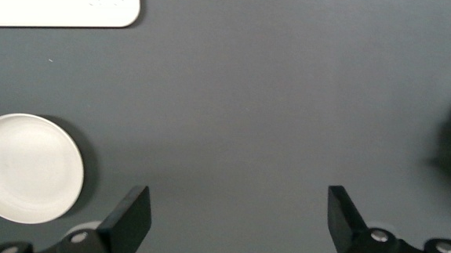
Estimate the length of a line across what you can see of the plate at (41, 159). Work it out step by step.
Actual size ≈ 19.0 cm
Edge pixels: (41, 117), (41, 222)
Apparent size = 222 − 117 = 105 px
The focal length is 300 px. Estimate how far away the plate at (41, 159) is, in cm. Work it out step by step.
Distance from the camera = focal length × actual size / apparent size = 300 × 19.0 / 105 = 54.3 cm
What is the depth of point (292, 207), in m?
0.564
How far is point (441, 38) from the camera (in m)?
0.524
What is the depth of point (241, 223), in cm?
56.7
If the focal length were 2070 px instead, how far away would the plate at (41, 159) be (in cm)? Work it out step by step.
Distance from the camera = focal length × actual size / apparent size = 2070 × 19.0 / 105 = 374.6 cm
